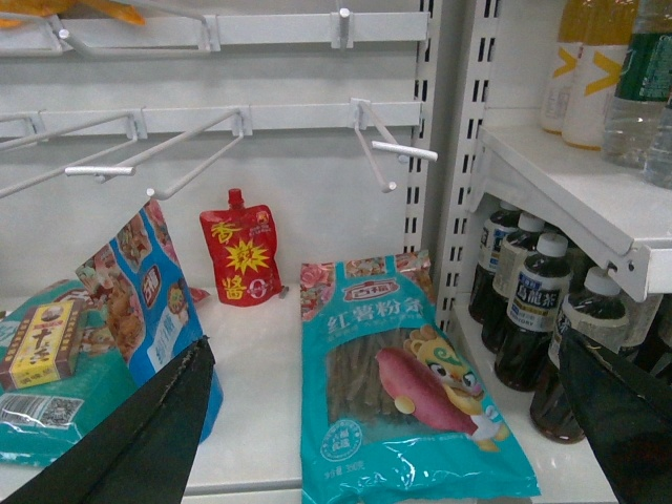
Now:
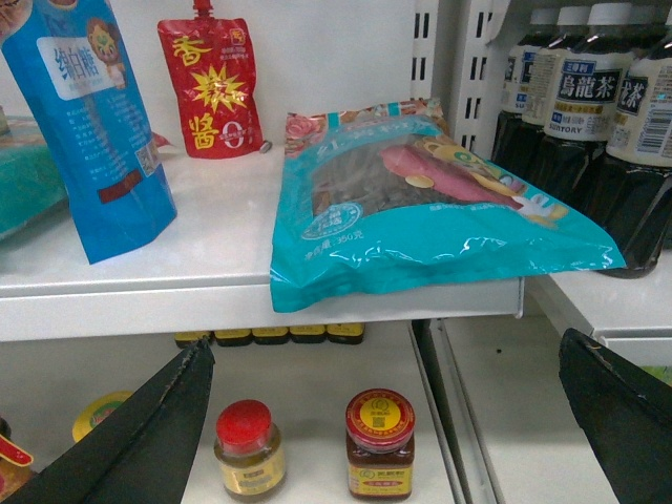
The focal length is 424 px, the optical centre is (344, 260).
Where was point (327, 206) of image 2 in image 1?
[338, 413]
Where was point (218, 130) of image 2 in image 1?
[246, 287]
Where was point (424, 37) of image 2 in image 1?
[415, 202]
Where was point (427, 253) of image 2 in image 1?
[407, 483]
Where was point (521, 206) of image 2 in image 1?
[476, 428]
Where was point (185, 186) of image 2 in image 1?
[224, 351]
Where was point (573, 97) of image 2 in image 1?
[526, 301]
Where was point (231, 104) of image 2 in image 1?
[257, 266]
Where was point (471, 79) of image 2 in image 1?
[455, 233]
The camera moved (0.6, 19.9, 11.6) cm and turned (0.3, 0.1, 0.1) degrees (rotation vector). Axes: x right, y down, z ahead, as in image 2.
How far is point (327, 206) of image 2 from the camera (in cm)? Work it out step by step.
Match in image 1: (338, 413)
Lens distortion: small
With the camera's turn undone = (338, 413) rotated by (-0.3, -0.1, -0.1) degrees = (338, 416)
Disparity in y = 416 − 206 = 210 px
Pixels from centre = 416 − 260 = 156 px
Depth = (focal length × move down − pixels from centre × move ahead) ÷ disparity = (424 × 19.9 − 156 × 11.6) ÷ 210 = (8437.6 − 1809.6) ÷ 210 = 6628 ÷ 210 = 31.6 cm
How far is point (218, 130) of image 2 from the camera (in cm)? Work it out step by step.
Match in image 1: (246, 287)
Lens distortion: small
With the camera's turn undone = (246, 287) rotated by (-0.3, -0.1, -0.1) degrees = (245, 289)
Disparity in y = 289 − 130 = 159 px
Pixels from centre = 289 − 260 = 29 px
Depth = (focal length × move down − pixels from centre × move ahead) ÷ disparity = (424 × 19.9 − 29 × 11.6) ÷ 159 = (8437.6 − 336.4) ÷ 159 = 8101.2 ÷ 159 = 51.0 cm
